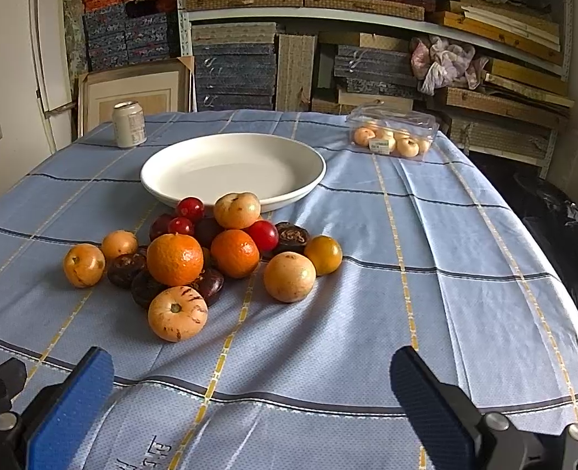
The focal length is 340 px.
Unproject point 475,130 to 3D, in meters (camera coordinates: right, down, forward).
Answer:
(0.864, -0.483, 1.332)

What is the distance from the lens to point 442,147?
0.659 m

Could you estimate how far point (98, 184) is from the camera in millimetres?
481

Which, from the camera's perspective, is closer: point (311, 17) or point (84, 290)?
point (84, 290)

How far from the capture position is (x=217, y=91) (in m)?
1.501

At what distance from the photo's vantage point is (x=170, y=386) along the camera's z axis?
212 millimetres

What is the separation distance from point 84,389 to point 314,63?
63.11 inches

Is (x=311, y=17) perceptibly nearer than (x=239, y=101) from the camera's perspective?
Yes

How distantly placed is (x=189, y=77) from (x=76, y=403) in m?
1.587

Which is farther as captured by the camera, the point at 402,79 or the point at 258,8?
the point at 402,79

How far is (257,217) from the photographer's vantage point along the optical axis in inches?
12.57

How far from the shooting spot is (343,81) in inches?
55.89

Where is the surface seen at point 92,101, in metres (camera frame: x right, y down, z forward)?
(-0.979, -0.708, 1.417)

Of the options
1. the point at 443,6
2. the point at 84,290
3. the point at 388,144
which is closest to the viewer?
the point at 84,290

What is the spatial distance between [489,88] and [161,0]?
166.6cm

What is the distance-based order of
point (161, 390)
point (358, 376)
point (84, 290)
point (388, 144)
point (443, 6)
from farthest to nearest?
point (443, 6)
point (388, 144)
point (84, 290)
point (358, 376)
point (161, 390)

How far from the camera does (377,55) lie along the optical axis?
132.6 cm

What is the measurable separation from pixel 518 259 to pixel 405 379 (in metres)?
0.364

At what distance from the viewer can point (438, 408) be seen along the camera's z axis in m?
0.075

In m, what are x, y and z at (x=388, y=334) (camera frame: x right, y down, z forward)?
(0.086, 0.082, 0.270)

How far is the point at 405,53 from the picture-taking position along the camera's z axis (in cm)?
132.0

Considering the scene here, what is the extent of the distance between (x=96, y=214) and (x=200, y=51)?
130.8 centimetres

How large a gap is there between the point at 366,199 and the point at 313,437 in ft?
1.103
